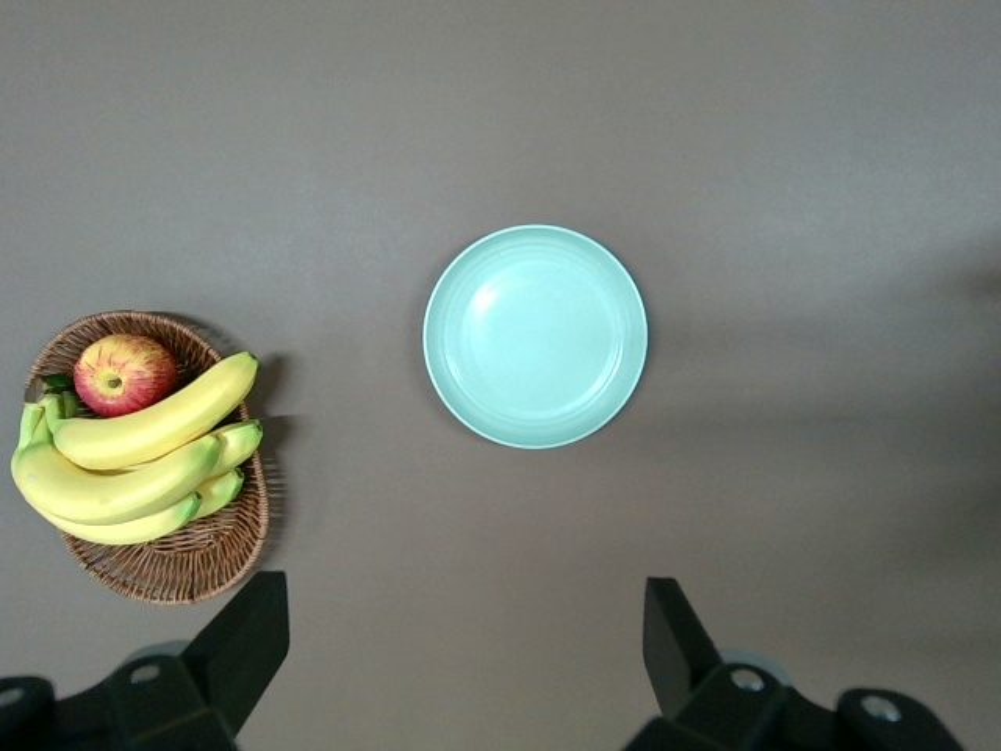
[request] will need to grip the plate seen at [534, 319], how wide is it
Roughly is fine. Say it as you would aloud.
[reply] One hundred ninety-seven millimetres
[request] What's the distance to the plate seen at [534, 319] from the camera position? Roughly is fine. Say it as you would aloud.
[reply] Five hundred fifty-three millimetres
